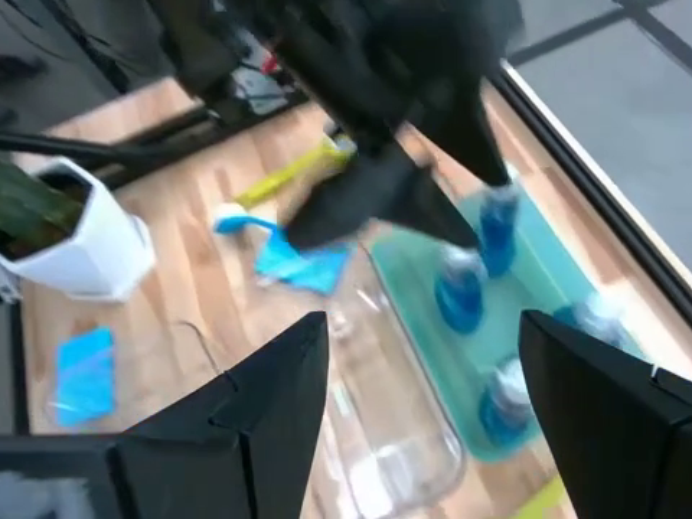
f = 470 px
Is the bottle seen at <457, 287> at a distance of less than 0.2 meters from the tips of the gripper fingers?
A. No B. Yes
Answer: A
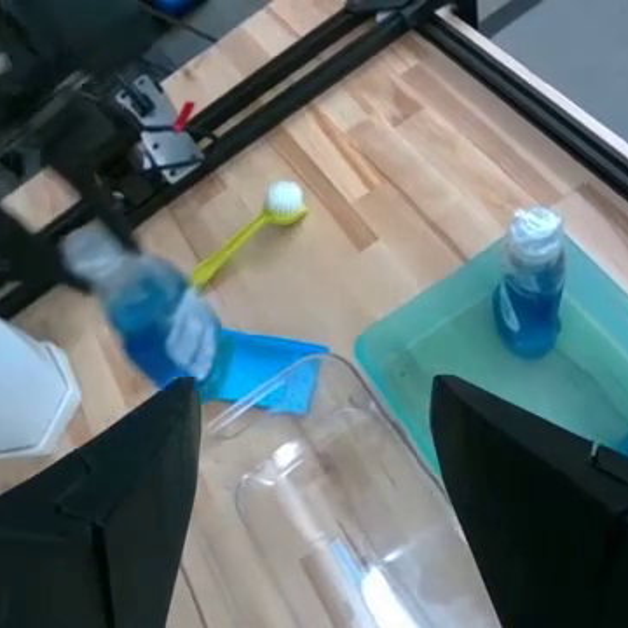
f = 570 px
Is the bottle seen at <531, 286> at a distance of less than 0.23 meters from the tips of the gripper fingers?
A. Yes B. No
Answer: B
